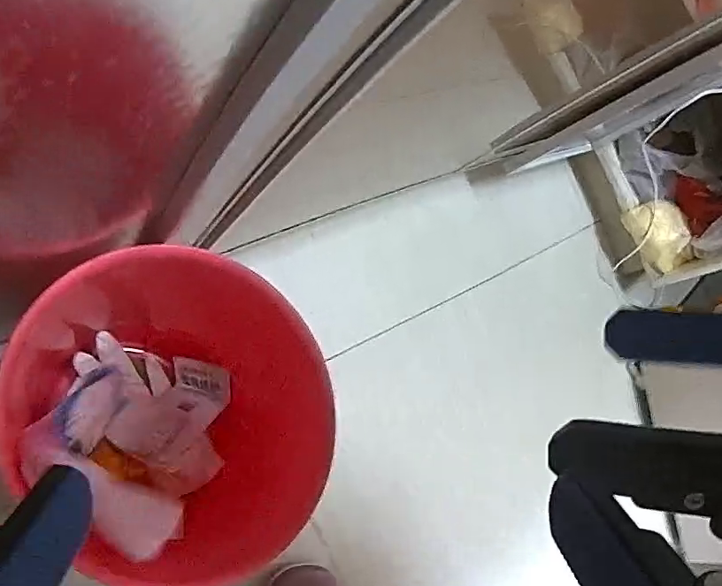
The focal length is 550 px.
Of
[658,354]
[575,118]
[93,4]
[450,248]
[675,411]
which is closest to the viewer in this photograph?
[93,4]

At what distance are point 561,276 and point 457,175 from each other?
0.255 meters

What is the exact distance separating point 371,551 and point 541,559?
313 millimetres

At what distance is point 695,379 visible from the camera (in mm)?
827

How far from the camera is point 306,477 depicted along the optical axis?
35.0 centimetres

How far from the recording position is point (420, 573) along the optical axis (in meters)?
0.614

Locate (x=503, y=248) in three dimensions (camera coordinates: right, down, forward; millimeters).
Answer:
(220, -68, 814)

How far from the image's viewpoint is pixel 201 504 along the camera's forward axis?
1.355 feet

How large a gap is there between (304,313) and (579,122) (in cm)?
40.6

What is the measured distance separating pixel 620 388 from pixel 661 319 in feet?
2.835

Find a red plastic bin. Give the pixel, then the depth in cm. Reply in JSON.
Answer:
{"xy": [273, 425], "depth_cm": 40.1}

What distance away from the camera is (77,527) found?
8.8 centimetres

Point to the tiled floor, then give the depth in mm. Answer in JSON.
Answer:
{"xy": [441, 337], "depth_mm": 709}

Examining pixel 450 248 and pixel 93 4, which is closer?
pixel 93 4

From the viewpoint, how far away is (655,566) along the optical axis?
0.065m

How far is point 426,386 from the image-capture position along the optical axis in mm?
679

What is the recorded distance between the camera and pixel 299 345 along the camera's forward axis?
0.355 metres

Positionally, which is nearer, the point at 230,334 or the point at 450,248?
the point at 230,334

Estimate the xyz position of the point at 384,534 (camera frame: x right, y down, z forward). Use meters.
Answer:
(0.032, 0.286, 0.601)
